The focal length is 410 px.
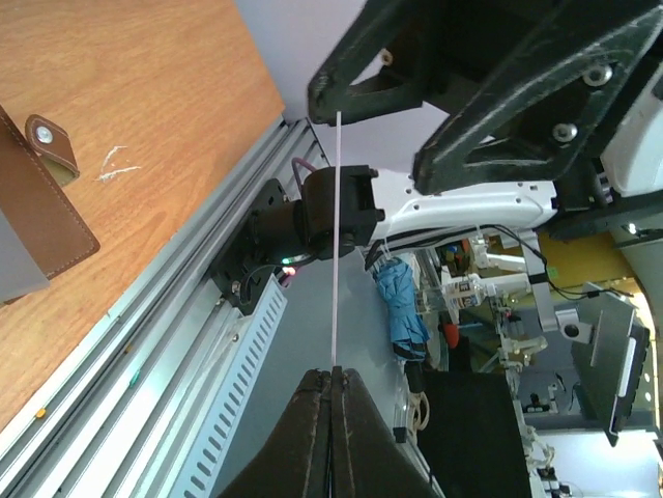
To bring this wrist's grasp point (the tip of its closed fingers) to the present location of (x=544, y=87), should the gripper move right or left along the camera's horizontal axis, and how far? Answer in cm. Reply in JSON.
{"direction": "right", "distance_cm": 5.8}

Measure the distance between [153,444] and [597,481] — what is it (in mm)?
3543

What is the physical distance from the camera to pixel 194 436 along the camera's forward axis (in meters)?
0.333

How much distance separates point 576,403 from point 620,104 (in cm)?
362.4

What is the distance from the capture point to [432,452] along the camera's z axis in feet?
4.363

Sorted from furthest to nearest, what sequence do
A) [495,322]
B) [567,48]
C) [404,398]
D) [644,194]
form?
[495,322] > [404,398] > [644,194] > [567,48]

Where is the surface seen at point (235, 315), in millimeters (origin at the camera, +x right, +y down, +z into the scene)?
(-94, 71, 414)

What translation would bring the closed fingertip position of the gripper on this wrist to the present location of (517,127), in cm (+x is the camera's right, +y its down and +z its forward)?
(6.9, -7.7, 5.3)

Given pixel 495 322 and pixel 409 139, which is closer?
pixel 409 139

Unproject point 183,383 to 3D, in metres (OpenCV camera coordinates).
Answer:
(-0.120, 0.114, 0.337)

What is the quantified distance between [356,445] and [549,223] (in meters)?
0.434

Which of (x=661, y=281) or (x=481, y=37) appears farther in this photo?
(x=661, y=281)

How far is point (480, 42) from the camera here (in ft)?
0.516

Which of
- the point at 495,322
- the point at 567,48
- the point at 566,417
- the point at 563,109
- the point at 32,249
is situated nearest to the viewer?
the point at 567,48

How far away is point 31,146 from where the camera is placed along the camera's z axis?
0.734ft

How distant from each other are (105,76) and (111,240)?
14.2 cm

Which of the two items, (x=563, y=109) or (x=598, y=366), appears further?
(x=598, y=366)

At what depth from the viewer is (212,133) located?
45.7 cm

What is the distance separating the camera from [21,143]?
0.721 ft

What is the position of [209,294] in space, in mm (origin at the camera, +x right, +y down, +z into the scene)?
(-115, 47, 392)

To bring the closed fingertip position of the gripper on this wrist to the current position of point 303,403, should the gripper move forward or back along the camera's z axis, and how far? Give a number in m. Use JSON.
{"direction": "back", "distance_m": 0.021}

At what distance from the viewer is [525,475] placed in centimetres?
117.7

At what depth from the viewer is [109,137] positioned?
327mm

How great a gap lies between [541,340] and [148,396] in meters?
3.443

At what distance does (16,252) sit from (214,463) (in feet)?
0.764

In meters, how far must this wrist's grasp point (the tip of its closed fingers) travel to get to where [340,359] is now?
0.530

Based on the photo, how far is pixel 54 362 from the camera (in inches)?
9.87
